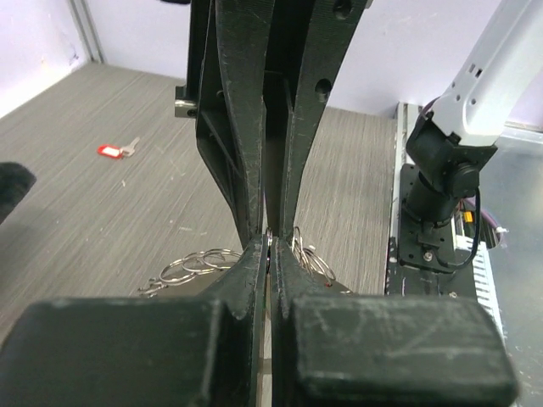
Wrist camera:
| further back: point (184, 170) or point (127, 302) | point (184, 170) |
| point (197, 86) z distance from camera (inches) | 7.2 |
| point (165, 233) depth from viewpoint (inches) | 17.5 |
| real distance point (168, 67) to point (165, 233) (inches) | 19.8 |
